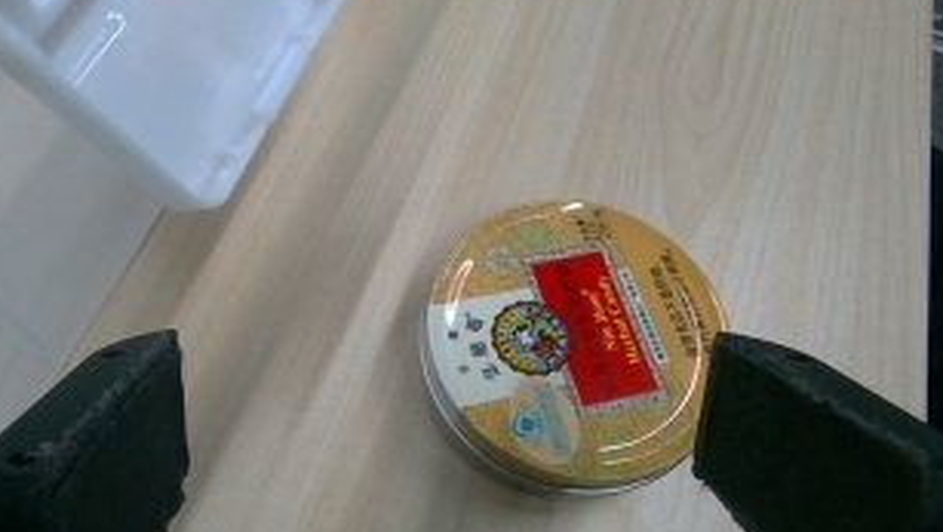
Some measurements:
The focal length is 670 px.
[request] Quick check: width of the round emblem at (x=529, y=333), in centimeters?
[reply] Probably around 1.8 cm.
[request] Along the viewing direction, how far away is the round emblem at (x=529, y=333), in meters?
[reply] Roughly 0.150 m.
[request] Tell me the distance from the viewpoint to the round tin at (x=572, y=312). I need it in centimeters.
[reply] 15.2 cm or so.
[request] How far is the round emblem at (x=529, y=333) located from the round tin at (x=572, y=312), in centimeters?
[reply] ~1.2 cm
